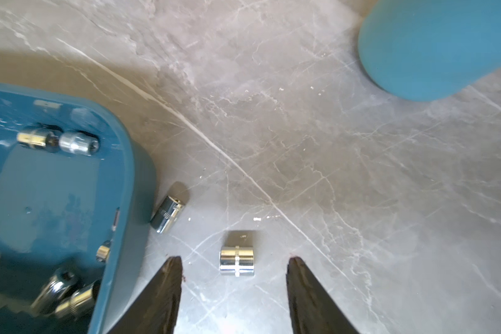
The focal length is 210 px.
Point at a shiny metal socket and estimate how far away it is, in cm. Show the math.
Pixel: (237, 258)
Endpoints: (219, 261), (254, 261)
Size in pixels = 254 - 219 = 35 px
Physical size ≈ 2.6 cm
Depth = focal length * physical size / size in pixels = 210 * 2.6 / 35 = 15.6 cm
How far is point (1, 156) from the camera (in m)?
0.20
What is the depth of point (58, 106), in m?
0.14
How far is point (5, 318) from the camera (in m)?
0.16
